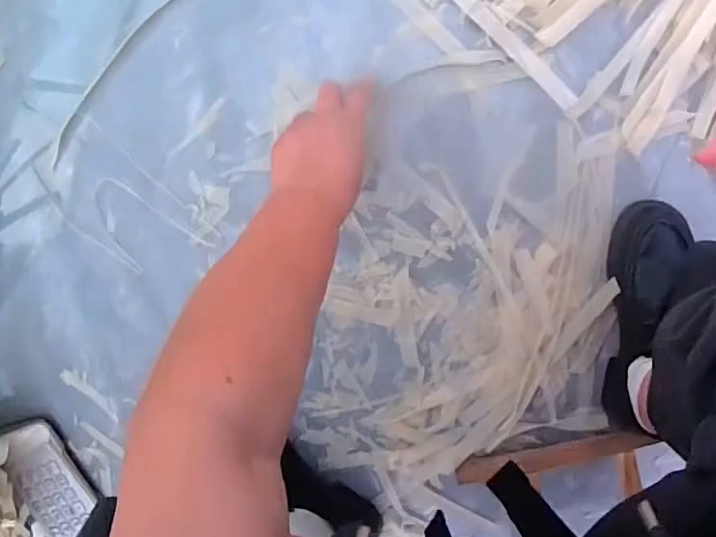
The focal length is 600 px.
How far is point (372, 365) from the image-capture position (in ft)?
2.055

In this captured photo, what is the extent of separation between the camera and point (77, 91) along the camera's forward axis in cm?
58.5

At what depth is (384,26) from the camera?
0.531 metres

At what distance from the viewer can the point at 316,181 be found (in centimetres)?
44.6

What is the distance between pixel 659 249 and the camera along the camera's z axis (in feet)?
1.660

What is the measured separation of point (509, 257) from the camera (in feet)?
1.884

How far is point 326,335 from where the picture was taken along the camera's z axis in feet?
2.050

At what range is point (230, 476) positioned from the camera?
280 mm
